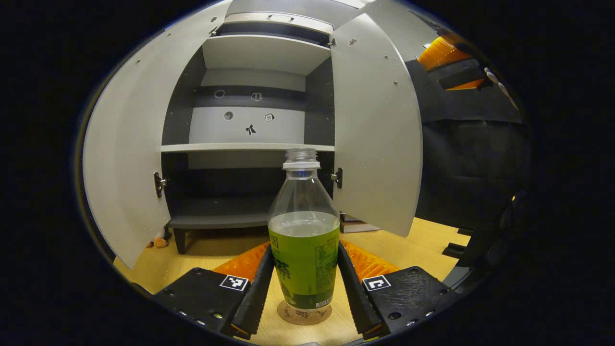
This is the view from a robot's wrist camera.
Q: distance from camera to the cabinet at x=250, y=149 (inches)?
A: I'd say 12.5 in.
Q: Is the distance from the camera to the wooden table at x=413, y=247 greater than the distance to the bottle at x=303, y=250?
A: yes
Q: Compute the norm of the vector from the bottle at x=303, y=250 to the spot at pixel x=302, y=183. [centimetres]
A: 5.5 cm
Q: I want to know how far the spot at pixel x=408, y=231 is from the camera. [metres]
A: About 0.217 m from the camera.
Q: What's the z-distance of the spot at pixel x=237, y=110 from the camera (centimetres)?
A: Somewhere near 53.4 cm.
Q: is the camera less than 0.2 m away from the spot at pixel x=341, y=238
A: no
